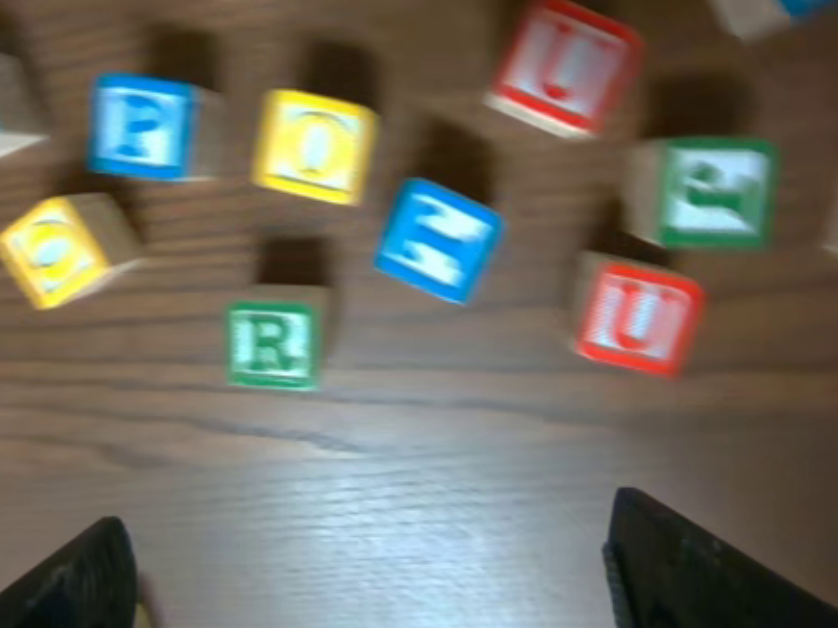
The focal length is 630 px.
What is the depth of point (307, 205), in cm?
22.6
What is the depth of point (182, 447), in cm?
25.7
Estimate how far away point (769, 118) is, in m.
0.199
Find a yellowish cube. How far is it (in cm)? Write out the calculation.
Pixel: (70, 245)
Endpoints: (18, 281), (120, 212)
Apparent size = sqrt((120 - 18)^2 + (281 - 212)^2) = 123 px
Actual size ≈ 4.3 cm
Depth = focal length * actual size / apparent size = 630 * 4.3 / 123 = 22.0 cm
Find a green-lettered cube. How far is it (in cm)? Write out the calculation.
Pixel: (698, 185)
Endpoints: (701, 137), (701, 247)
Apparent size = 247 - 137 = 110 px
Actual size ≈ 3.1 cm
Depth = focal length * actual size / apparent size = 630 * 3.1 / 110 = 17.8 cm
